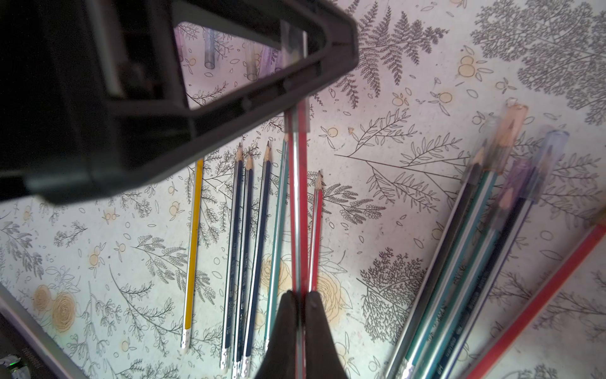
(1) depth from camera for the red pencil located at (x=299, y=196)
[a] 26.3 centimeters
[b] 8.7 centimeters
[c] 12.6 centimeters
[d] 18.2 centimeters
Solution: [b] 8.7 centimeters
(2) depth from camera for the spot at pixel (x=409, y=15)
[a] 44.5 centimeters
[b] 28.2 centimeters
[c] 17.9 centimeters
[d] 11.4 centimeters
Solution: [c] 17.9 centimeters
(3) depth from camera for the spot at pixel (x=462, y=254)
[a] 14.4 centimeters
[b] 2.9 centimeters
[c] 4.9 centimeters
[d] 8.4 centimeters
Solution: [a] 14.4 centimeters
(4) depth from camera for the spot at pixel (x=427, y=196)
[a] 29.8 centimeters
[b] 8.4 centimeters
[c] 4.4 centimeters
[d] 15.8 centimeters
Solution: [d] 15.8 centimeters
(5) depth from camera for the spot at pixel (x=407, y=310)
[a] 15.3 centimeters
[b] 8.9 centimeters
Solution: [a] 15.3 centimeters
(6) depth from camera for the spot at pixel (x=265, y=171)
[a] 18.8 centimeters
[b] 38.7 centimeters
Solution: [a] 18.8 centimeters
